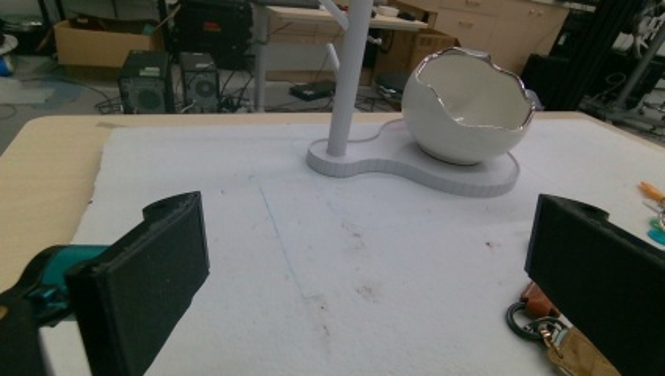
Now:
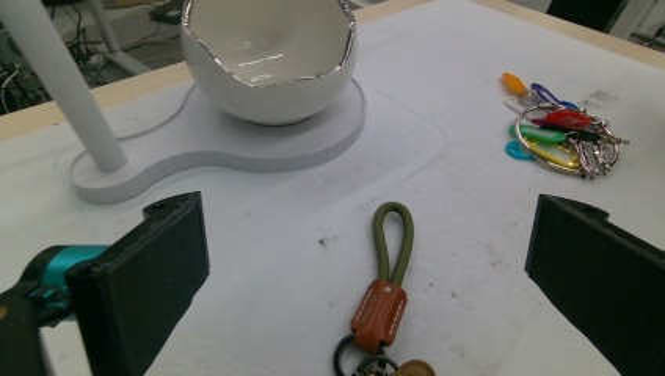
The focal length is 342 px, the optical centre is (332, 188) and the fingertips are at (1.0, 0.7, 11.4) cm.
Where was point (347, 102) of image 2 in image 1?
[502, 165]
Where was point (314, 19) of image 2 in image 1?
[495, 98]
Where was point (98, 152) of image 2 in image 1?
[333, 140]
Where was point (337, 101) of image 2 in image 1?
[495, 161]
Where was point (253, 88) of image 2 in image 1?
[456, 124]
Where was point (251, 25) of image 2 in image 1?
[448, 90]
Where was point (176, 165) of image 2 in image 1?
[375, 166]
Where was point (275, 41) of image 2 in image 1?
[457, 107]
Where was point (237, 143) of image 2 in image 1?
[423, 164]
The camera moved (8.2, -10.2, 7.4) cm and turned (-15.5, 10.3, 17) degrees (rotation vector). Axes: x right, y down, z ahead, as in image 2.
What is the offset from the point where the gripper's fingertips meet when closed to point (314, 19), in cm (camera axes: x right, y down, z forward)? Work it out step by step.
Match in image 1: (495, 98)
Lens distortion: small
Corrected for the turn = (495, 98) rotated by (15.5, -10.3, -17) degrees = (392, -41)
Parallax in x = 392 - 314 = 78 px
Pixels from centre = 392 - 332 = 60 px
Depth = (focal length * move right - pixels from centre * move ahead) / parallax = (342 * 8.2 - 60 * 7.4) / 78 = (2804.4 - 444) / 78 = 2360.4 / 78 = 30.3 cm
Right of the camera = (x - centre x) * depth / focal length = (314 - 332) * 30.3 / 342 = -1.6 cm
Down from the camera = (y - centre y) * depth / focal length = (19 - 188) * 30.3 / 342 = -15.0 cm
Offset = (right, down, depth) - fingertips = (-1.6, -15.0, 30.3) - (1.0, 0.7, 11.4) = (-2.6, -15.7, 18.9) cm
Between the fingers? no
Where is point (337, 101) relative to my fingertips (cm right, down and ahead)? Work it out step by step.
Match in image 1: (495, 161)
Lens distortion: small
Corrected for the turn = (495, 161) rotated by (15.5, -10.3, -17) degrees = (406, 30)
Parallax in y = 30 - 101 = -71 px
Pixels from centre = 30 - 188 = -158 px
Depth = (focal length * move down - pixels from centre * move ahead) / parallax = (342 * (-10.2) - (-158) * 7.4) / (-71) = (-3488.4 - (-1169.2)) / (-71) = -2319.2 / (-71) = 32.7 cm
Right of the camera = (x - centre x) * depth / focal length = (337 - 332) * 32.7 / 342 = 0.5 cm
Down from the camera = (y - centre y) * depth / focal length = (101 - 188) * 32.7 / 342 = -8.3 cm
Offset = (right, down, depth) - fingertips = (0.5, -8.3, 32.7) - (1.0, 0.7, 11.4) = (-0.5, -9.0, 21.3) cm
Between the fingers? no
